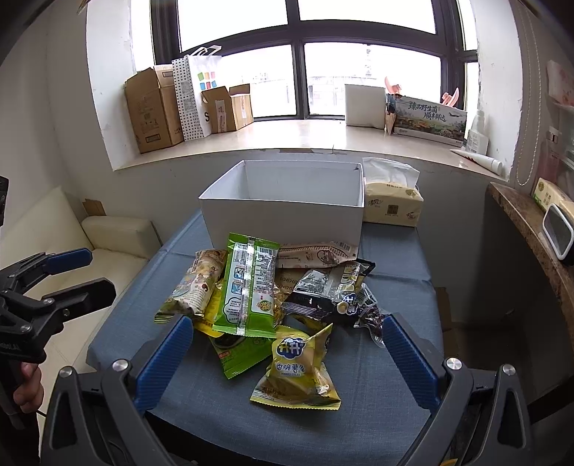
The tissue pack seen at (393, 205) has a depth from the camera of 17.8 inches.
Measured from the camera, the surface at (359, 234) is 13.8 inches away.
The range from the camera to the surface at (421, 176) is 20.4 inches.
